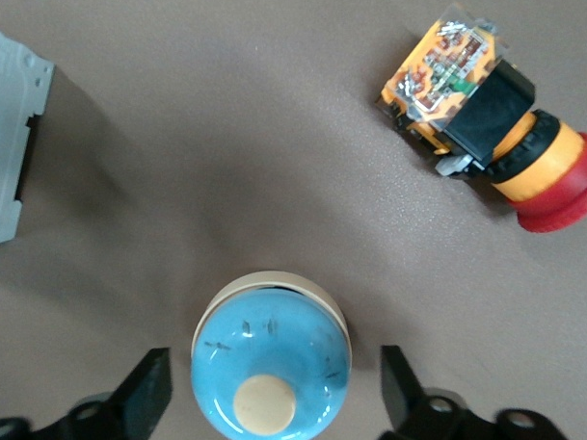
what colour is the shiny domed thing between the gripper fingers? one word blue
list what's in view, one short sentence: A red and yellow push button with a contact block, a blue dome with a cream centre, part of a pale grey-blue item at the left edge, and two black gripper fingers over a grey surface.
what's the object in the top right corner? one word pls button
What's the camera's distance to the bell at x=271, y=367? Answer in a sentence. Looking through the camera, the bell at x=271, y=367 is about 4.8 in away.
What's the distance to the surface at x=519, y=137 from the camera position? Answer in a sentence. The camera's distance to the surface at x=519, y=137 comes out to 4.6 in.
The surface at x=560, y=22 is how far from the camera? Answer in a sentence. The z-distance from the camera to the surface at x=560, y=22 is 5.3 in.
